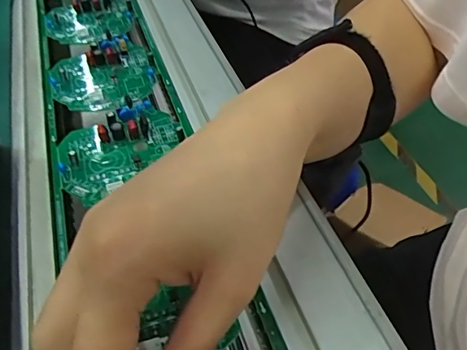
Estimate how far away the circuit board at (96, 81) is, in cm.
36.9
